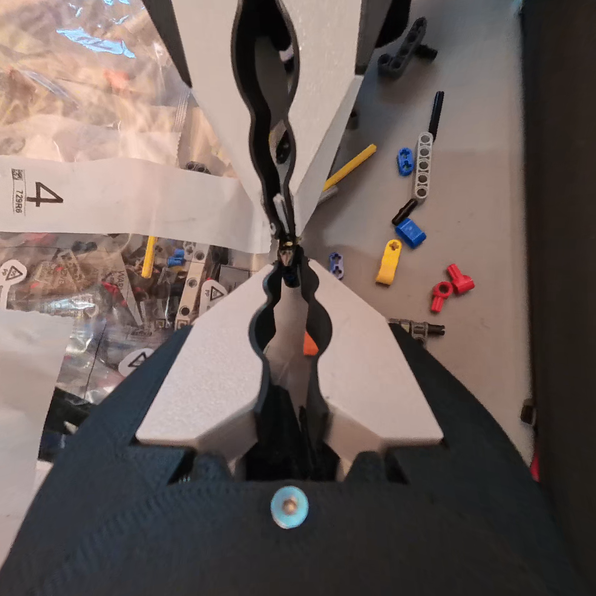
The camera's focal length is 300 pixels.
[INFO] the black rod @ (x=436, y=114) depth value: 173 mm
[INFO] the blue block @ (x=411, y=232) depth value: 161 mm
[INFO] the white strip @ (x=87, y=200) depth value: 158 mm
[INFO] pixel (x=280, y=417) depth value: 154 mm
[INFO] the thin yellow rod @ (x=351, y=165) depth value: 175 mm
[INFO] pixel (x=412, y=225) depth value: 161 mm
